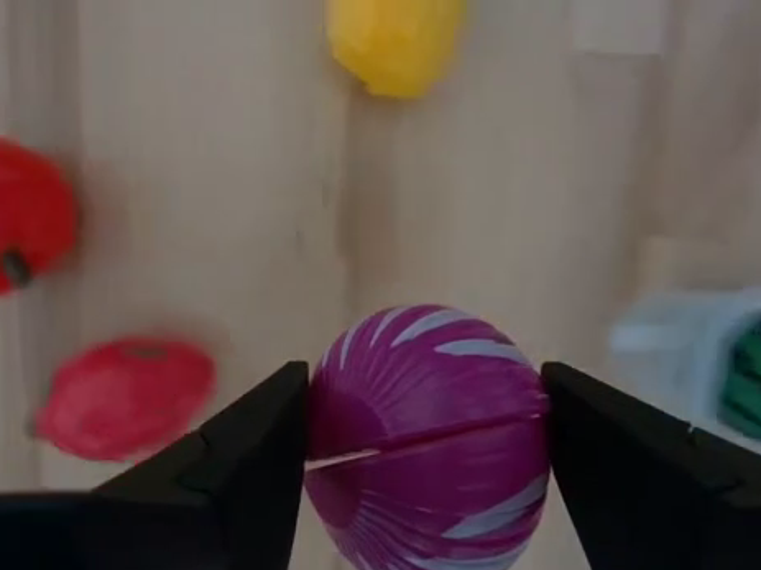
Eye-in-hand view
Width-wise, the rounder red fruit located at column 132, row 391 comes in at 5.4 centimeters.
